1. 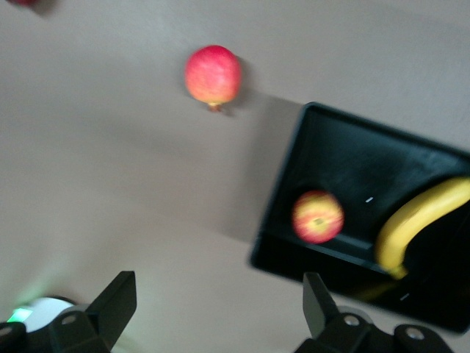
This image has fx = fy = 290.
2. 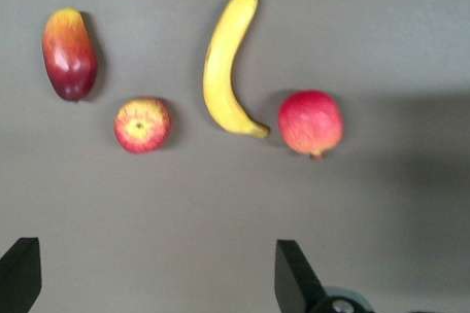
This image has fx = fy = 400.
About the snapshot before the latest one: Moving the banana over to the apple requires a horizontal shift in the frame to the left.
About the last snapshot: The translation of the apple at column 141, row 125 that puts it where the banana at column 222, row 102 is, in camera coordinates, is 3.9 inches to the right, 1.2 inches up and 0.2 inches forward.
